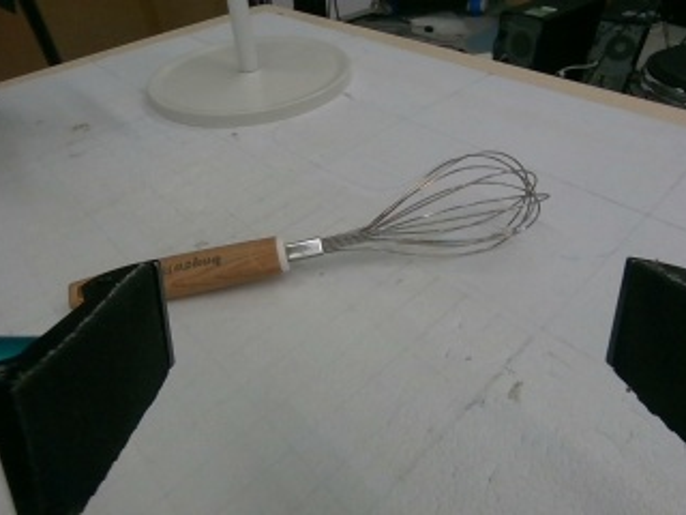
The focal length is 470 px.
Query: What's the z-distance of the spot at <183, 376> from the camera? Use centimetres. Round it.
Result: Maybe 22 cm.
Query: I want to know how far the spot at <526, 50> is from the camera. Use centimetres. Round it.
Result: The camera is 157 cm from the spot at <526, 50>.
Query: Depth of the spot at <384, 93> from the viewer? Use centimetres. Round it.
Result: 45 cm, roughly.
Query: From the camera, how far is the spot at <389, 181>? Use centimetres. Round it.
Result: 33 cm from the camera.
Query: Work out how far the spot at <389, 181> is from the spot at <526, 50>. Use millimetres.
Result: I get 1514 mm.
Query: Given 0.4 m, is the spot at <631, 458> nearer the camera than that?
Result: Yep
